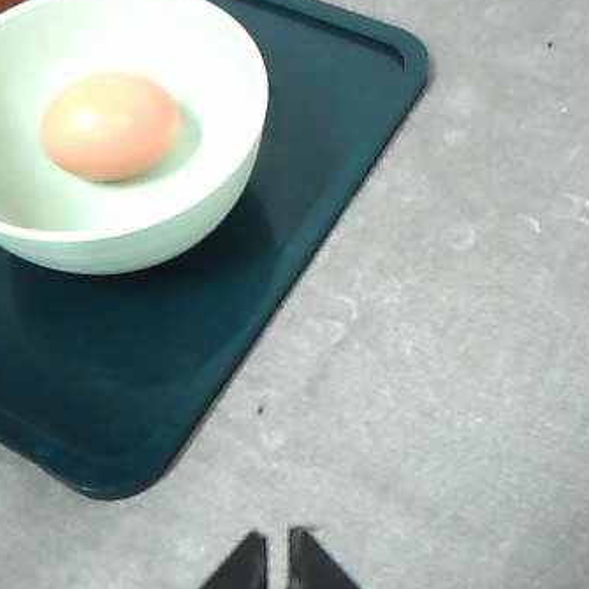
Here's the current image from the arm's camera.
* **grip width for the egg at pixel <109, 125>:** 5.8 cm
* **the egg at pixel <109, 125> camera range:** 32.9 cm
